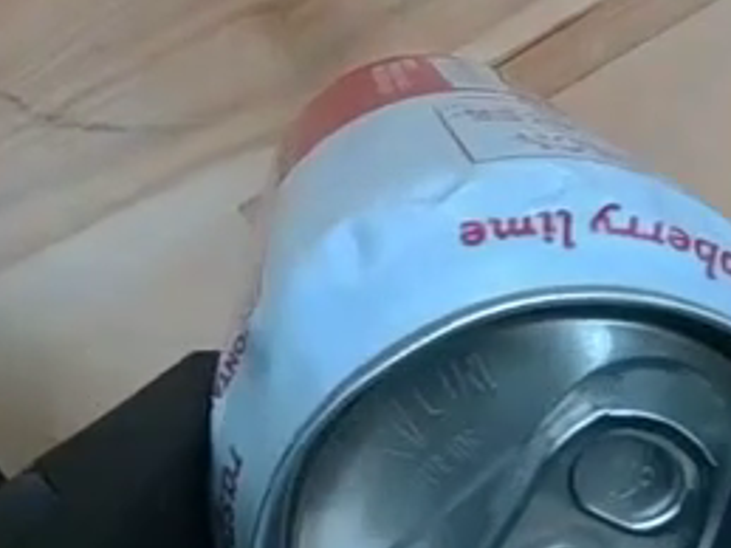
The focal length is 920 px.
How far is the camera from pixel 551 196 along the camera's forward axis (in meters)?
0.078

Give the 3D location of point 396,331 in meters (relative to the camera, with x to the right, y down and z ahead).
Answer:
(0.002, 0.004, 0.071)

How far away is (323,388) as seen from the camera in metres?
0.073

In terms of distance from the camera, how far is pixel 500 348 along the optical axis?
0.239 feet

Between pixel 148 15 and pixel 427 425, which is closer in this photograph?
pixel 427 425

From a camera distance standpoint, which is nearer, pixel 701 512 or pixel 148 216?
pixel 701 512

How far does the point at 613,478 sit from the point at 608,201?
23mm

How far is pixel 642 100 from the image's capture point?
0.192 metres

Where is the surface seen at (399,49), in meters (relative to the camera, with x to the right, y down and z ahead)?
(0.007, -0.047, 0.188)

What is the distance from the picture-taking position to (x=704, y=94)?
0.628ft

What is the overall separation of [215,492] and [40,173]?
0.136 metres

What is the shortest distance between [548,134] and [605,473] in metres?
0.036

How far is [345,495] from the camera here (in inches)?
3.00

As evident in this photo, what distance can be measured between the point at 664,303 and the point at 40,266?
0.164 metres

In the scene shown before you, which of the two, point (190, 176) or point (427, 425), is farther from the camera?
point (190, 176)

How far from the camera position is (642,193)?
3.17 inches

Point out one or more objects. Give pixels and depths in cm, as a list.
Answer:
- raspberry lime can (546, 442): 7.4 cm

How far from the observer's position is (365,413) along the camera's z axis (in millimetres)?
74
